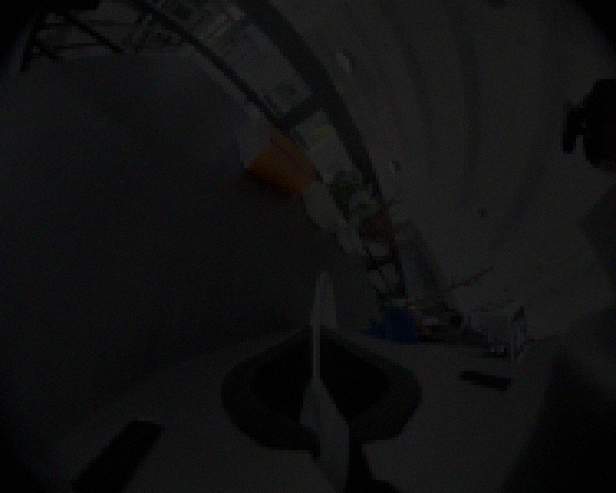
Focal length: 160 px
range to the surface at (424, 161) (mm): 3893
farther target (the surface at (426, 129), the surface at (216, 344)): surface at (426, 129)
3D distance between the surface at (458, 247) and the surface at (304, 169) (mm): 4994
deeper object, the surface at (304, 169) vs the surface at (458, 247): surface at (458, 247)
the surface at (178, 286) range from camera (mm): 97
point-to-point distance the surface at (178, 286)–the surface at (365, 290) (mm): 712
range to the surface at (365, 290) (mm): 689
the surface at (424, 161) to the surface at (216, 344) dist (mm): 5881
